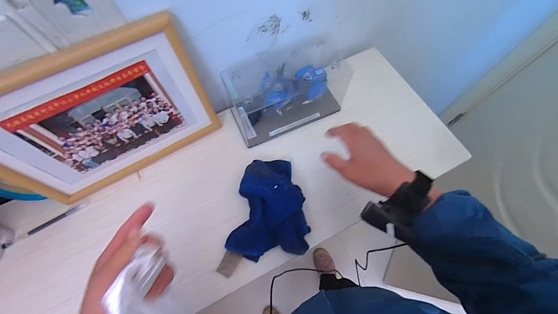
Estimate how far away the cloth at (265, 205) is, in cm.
41.8
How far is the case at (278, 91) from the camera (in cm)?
48.6
